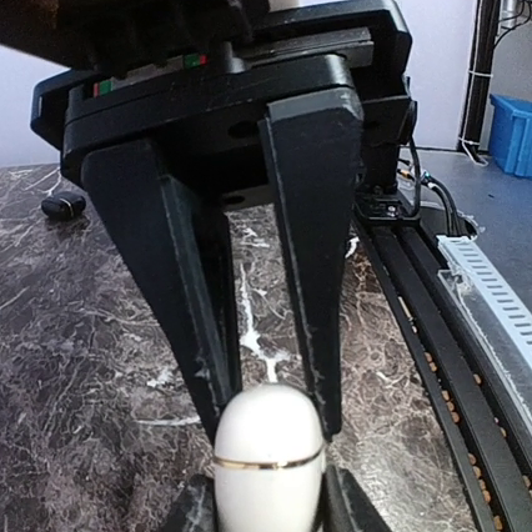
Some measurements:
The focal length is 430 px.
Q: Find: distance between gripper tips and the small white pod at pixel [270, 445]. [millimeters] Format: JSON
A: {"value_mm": 25}
